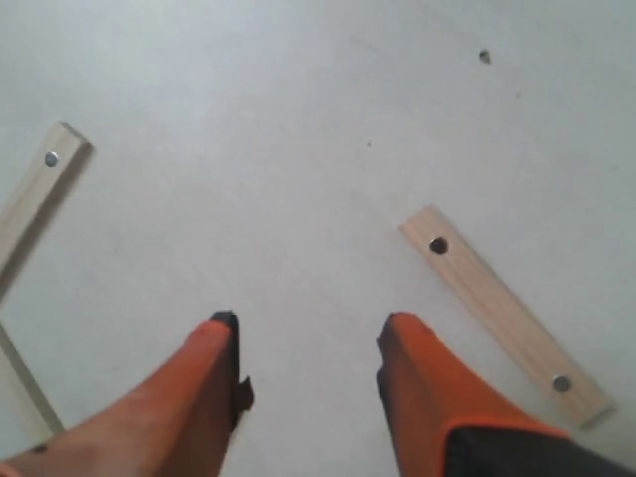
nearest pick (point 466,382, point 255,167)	point 466,382
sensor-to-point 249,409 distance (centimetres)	24.1
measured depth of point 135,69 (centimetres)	25.0
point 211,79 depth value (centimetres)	24.2
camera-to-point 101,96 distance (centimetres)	25.4
